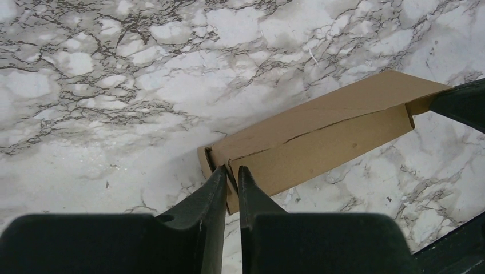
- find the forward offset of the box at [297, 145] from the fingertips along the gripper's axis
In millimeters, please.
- 33 millimeters
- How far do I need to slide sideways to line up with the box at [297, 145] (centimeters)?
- 4.6 centimeters to the right
